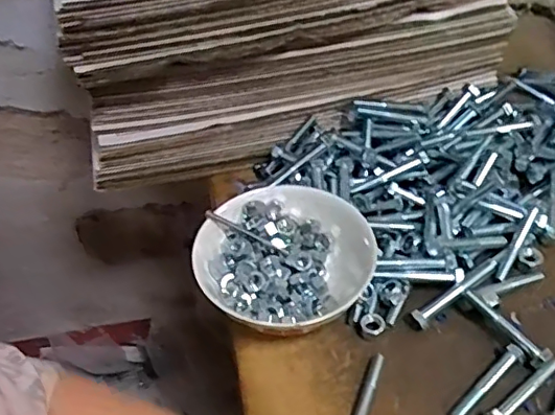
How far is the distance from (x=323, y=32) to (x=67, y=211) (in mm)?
553

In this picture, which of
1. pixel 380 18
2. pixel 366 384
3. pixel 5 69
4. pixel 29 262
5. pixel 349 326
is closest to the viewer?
pixel 366 384

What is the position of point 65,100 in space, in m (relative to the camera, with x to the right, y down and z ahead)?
(-0.282, -0.139, 0.787)

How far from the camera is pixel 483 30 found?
0.56m

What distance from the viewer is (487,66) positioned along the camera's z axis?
0.59 m

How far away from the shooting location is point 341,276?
46.1cm

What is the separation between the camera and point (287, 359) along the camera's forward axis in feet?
1.42

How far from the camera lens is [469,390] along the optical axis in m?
0.40

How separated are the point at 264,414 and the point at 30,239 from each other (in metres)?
0.66

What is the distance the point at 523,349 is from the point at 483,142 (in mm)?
193

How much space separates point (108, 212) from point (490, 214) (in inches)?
24.01

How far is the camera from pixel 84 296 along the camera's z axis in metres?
1.03

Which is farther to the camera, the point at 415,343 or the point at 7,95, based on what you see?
the point at 7,95

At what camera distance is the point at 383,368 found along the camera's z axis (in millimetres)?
418

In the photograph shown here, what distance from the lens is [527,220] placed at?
48.6cm

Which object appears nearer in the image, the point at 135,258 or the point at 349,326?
the point at 349,326

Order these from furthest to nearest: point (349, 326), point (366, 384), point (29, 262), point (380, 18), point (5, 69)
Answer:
point (29, 262) > point (5, 69) > point (380, 18) > point (349, 326) > point (366, 384)

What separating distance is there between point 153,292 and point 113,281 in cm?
7.1

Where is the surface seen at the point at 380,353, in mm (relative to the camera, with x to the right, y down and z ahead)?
(75, 108, 429)

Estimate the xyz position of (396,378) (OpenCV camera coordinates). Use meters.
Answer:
(0.084, 0.122, 0.415)

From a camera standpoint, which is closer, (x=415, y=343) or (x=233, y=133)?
(x=415, y=343)

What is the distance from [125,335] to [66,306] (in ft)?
0.53

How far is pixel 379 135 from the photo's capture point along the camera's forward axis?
575 mm
